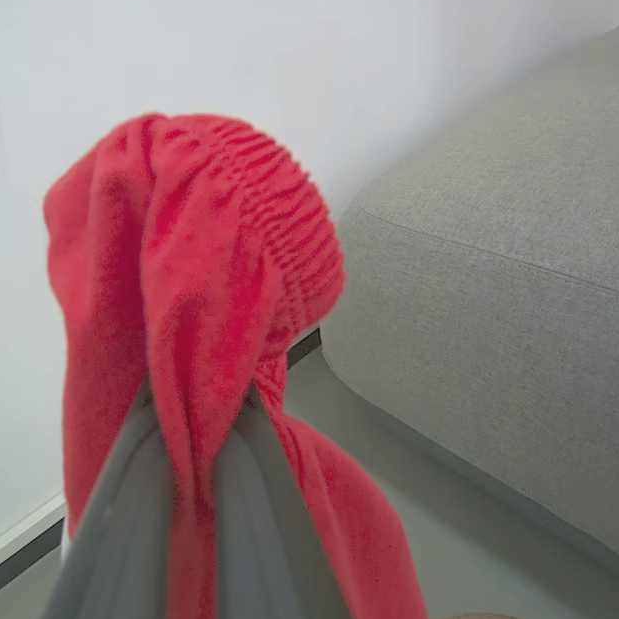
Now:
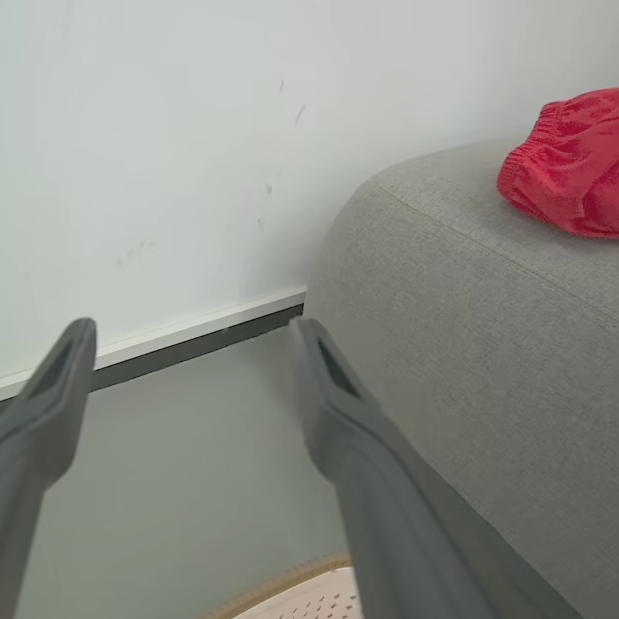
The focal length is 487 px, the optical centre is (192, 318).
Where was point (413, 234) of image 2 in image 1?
[416, 256]
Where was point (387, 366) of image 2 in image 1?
[426, 393]
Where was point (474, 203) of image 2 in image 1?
[469, 208]
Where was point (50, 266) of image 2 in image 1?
[53, 381]
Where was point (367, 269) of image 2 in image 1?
[377, 299]
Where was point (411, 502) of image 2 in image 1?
on the gripper
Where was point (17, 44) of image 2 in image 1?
out of view
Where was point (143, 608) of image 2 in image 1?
out of view
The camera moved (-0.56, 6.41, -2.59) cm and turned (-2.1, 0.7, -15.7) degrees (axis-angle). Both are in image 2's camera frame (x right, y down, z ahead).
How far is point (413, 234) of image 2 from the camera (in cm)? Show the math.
Same point in image 1: (416, 256)
Lens distortion: small
With the camera's turn undone = (416, 256) rotated by (2.1, -0.7, 15.7) degrees = (420, 301)
Disparity in y = 301 - 234 = 67 px
Pixels from centre = 301 - 318 = -17 px
Depth = (focal length * move down - pixels from centre * move ahead) / disparity = (487 * 6.41 - (-17) * (-2.59)) / 67 = (3121.67 - 44.03) / 67 = 3077.64 / 67 = 45.9 cm
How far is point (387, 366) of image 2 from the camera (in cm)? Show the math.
Same point in image 1: (426, 393)
Lens distortion: small
With the camera's turn undone = (426, 393) rotated by (2.1, -0.7, 15.7) degrees = (391, 433)
Disparity in y = 433 - 366 = 67 px
Pixels from centre = 433 - 318 = 115 px
Depth = (focal length * move down - pixels from centre * move ahead) / disparity = (487 * 6.41 - 115 * (-2.59)) / 67 = (3121.67 - (-297.85)) / 67 = 3419.52 / 67 = 51.0 cm
